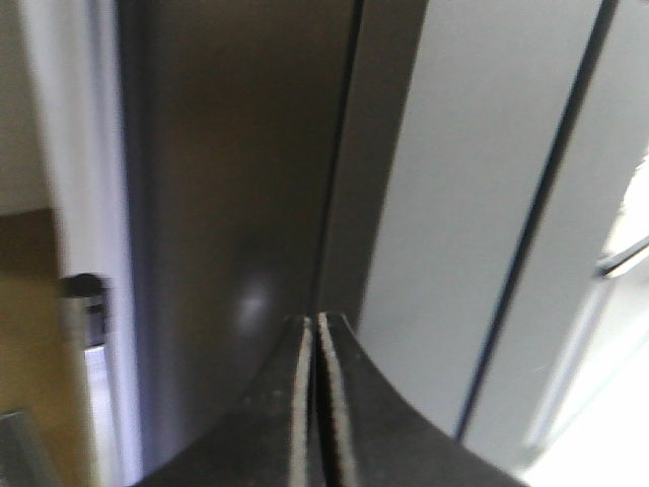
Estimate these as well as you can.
Question: Please report the distance between the lens and pixel column 39, row 346. Answer in a sentence.
Answer: It's 2304 millimetres away.

Question: Depth to pixel column 346, row 432, please. Tell me briefly.
Answer: Looks like 71 millimetres.

Question: Which is closer: pixel column 43, row 352, pixel column 382, row 454? Tell me briefly.
Answer: Going with pixel column 382, row 454.

Question: Tell me how far it is between pixel column 346, row 432 and pixel column 382, row 454. Answer in a sentence.
Answer: The distance is about 8 millimetres.

